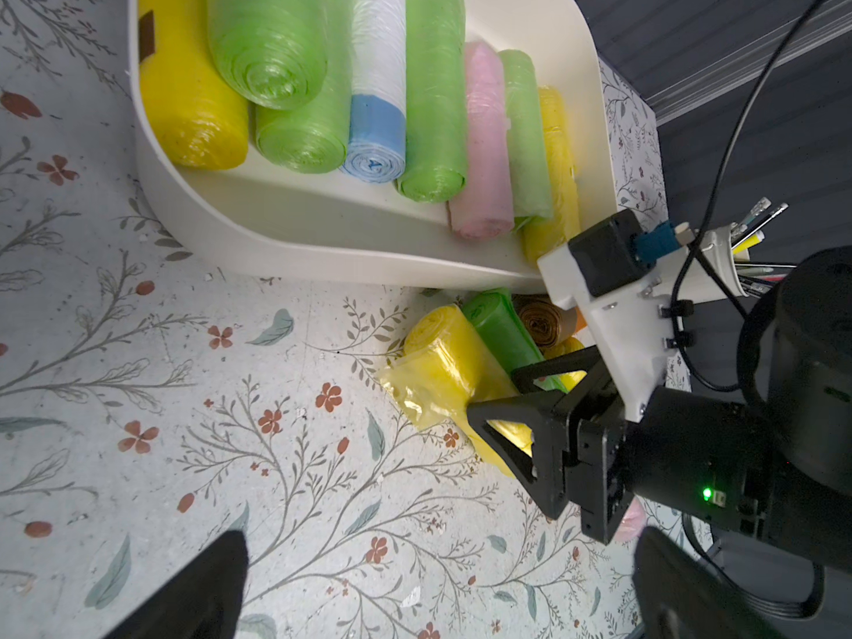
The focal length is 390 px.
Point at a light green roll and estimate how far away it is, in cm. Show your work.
Pixel: (265, 13)
Endpoints: (209, 44), (326, 44)
Size in pixels = 326 - 209 = 117 px
Real size ≈ 4.7 cm
Distance = focal length · real size / size in pixels = 390 · 4.7 / 117 = 15.7 cm
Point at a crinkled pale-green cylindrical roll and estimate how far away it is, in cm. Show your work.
Pixel: (533, 197)
Endpoints: (518, 50), (534, 218)
Size in pixels = √((534 - 518)² + (218 - 50)²) = 169 px
Real size ≈ 14.0 cm
Distance = focal length · real size / size in pixels = 390 · 14.0 / 169 = 32.3 cm
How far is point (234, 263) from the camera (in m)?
0.184
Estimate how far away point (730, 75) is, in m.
0.653
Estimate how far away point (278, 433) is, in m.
0.217
